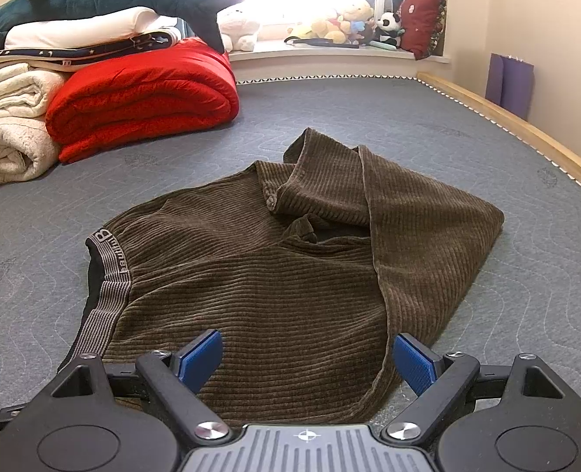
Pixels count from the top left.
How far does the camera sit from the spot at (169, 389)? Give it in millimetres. 71 millimetres
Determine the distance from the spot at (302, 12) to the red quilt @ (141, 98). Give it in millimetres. 1201 millimetres
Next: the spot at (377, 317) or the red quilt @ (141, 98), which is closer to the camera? the spot at (377, 317)
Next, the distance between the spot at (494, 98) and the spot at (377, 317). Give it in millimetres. 1265 millimetres
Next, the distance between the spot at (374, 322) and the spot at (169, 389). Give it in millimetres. 324 millimetres
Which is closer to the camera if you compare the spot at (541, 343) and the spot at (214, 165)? the spot at (541, 343)
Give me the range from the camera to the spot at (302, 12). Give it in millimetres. 1517 millimetres
